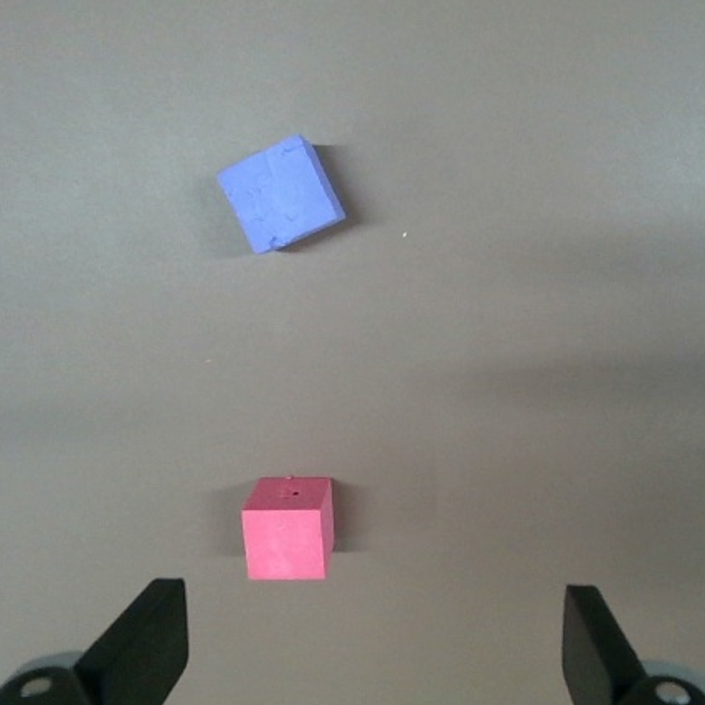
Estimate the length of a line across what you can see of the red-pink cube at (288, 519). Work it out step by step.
True size: about 8.0 cm
Opposite edges: (288, 477), (288, 580)
Size in pixels = 580 - 477 = 103 px
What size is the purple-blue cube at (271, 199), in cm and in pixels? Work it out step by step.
True size: about 6.5 cm
Opposite edges: (236, 217), (325, 174)
Size in pixels = sqrt((325 - 236)^2 + (217 - 174)^2) = 99 px
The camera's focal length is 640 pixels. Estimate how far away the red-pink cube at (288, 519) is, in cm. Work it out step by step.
Distance = focal length * true size / size in pixels = 640 * 8.0 / 103 = 49.7 cm
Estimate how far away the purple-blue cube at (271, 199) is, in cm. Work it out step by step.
Distance = focal length * true size / size in pixels = 640 * 6.5 / 99 = 42.0 cm
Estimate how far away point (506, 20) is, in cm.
44.7
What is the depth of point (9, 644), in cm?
57.0
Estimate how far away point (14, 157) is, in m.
0.466
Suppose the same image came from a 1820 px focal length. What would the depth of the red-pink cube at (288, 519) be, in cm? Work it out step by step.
Distance = focal length * true size / size in pixels = 1820 * 8.0 / 103 = 141.4 cm
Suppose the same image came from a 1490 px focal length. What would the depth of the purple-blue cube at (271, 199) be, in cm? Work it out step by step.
Distance = focal length * true size / size in pixels = 1490 * 6.5 / 99 = 97.8 cm
